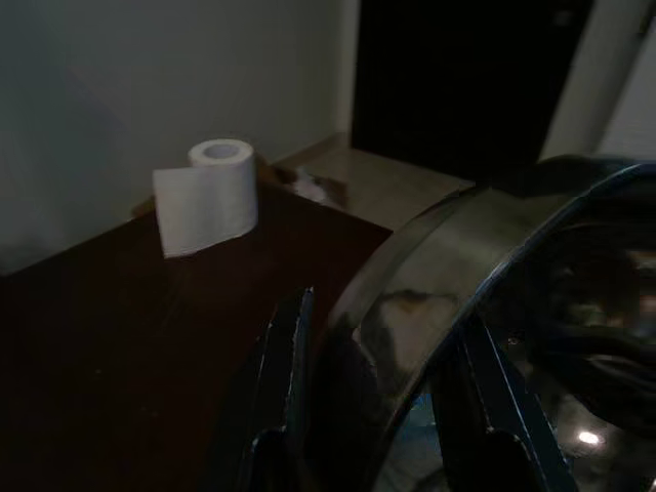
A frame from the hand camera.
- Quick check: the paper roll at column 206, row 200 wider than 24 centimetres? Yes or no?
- no
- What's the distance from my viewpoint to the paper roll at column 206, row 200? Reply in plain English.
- About 42.6 centimetres.
